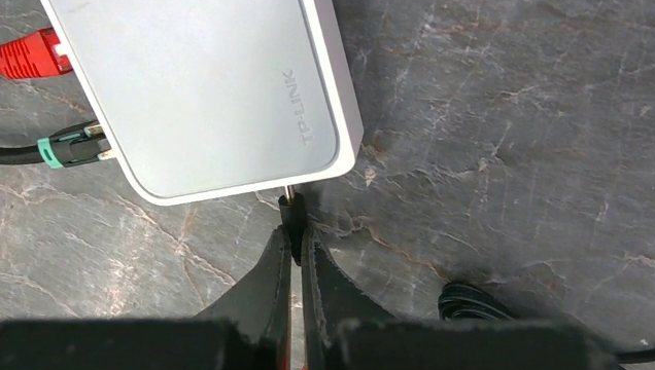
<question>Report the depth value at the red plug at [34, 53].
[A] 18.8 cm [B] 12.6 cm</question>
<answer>B</answer>
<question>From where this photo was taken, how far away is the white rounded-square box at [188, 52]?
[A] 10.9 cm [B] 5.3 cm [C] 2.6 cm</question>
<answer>A</answer>
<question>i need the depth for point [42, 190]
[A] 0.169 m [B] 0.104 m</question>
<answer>A</answer>
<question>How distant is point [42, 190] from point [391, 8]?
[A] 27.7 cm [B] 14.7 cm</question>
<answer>B</answer>
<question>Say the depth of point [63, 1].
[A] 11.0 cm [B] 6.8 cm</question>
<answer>A</answer>
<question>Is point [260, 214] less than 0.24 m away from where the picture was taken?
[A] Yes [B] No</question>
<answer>A</answer>
